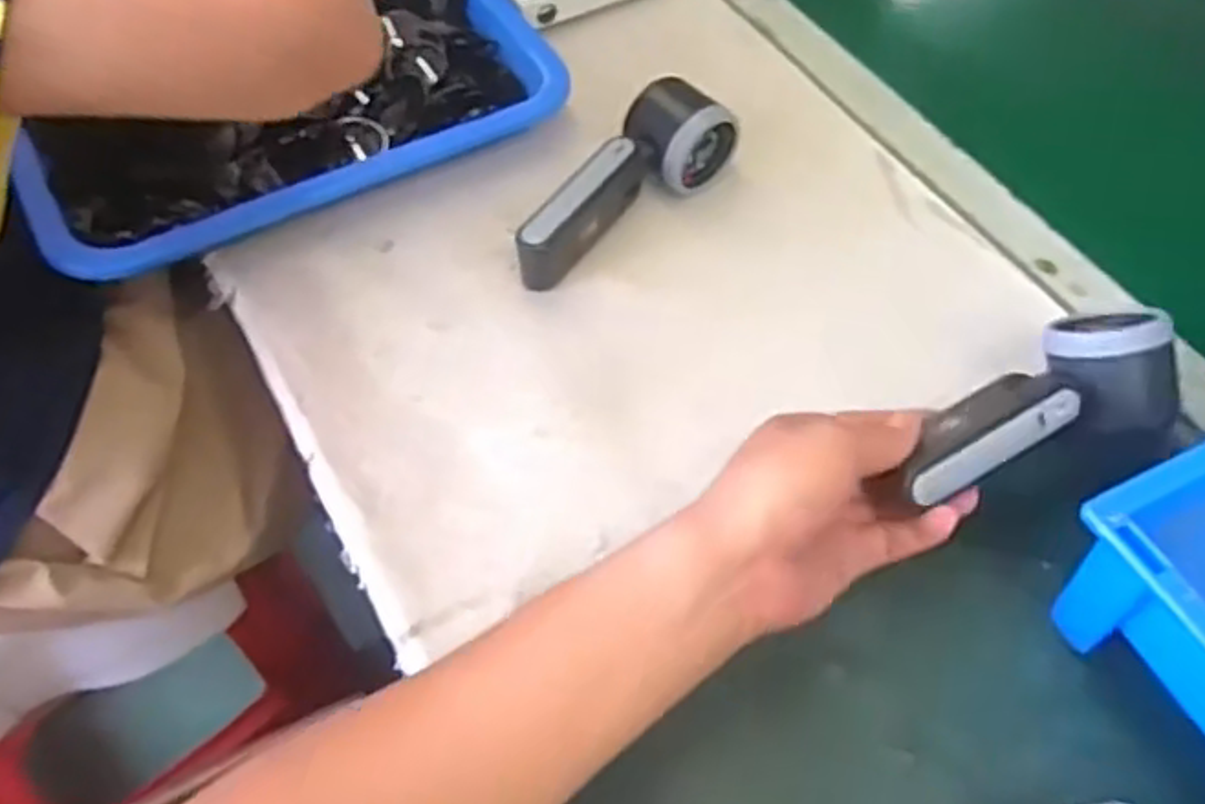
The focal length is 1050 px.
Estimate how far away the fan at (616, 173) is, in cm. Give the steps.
Opposite edges: (709, 96), (534, 291)
Physical size ~ 15.7 cm
Size in the image = sqrt((709 - 534)**2 + (291 - 96)**2) = 262 px
Distance from the camera = focal length * physical size / size in the image = 1050 * 15.7 / 262 = 62.9 cm
